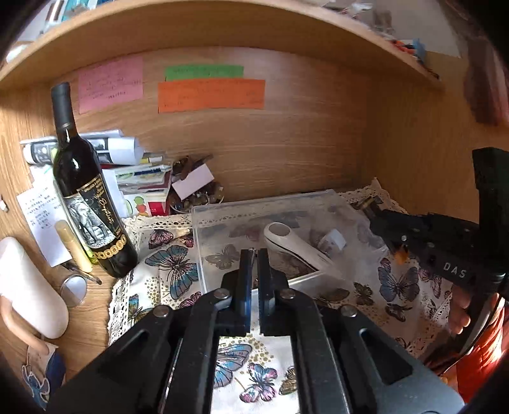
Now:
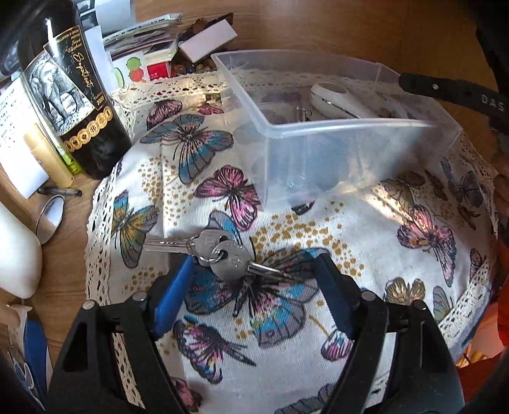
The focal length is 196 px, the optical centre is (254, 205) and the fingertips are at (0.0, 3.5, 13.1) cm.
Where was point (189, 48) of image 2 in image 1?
[178, 188]
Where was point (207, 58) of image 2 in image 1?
[192, 196]
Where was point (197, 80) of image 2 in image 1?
[183, 217]
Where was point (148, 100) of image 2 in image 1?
[149, 227]
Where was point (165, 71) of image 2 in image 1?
[161, 208]
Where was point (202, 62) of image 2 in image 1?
[188, 199]
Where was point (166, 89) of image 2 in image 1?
[162, 221]
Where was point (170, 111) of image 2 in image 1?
[165, 240]
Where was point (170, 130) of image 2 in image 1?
[164, 257]
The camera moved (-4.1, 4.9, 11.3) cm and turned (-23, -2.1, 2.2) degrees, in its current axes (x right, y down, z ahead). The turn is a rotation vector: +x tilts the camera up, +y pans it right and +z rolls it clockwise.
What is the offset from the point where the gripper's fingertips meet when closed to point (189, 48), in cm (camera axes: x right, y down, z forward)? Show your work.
Same point in image 1: (178, 188)
Lens distortion: too large to triangulate
Estimated depth ≈ 17.8 cm
Right of the camera ≈ -8.3 cm
Down from the camera ≈ -19.9 cm
From the fingertips = (right, down, depth) - fingertips = (-8.3, -19.9, 17.8) - (0.0, 3.5, 13.1) = (-8.3, -23.4, 4.7) cm
Would closing now pinch that exact spot? no
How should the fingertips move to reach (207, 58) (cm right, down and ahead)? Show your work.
Same point in image 1: (192, 196)
Lens distortion: too large to triangulate
Estimated depth ≈ 20.0 cm
Right of the camera ≈ -6.2 cm
Down from the camera ≈ -19.5 cm
From the fingertips = (right, down, depth) - fingertips = (-6.2, -19.5, 20.0) - (0.0, 3.5, 13.1) = (-6.2, -23.0, 6.9) cm
Would closing now pinch that exact spot? no
